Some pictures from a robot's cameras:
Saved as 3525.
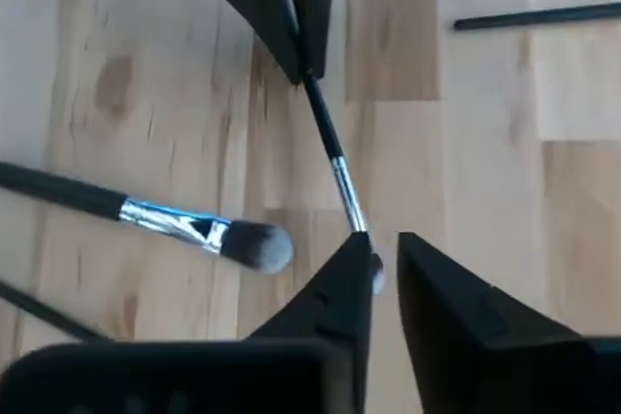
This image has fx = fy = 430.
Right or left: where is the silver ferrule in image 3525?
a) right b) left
b
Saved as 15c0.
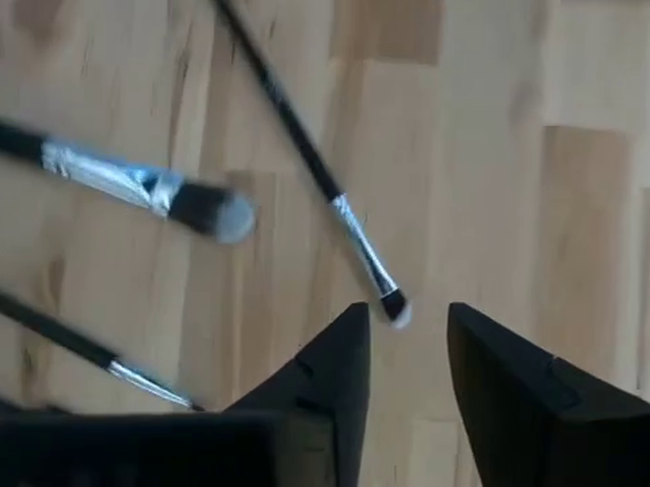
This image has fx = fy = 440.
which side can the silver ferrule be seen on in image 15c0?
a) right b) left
b
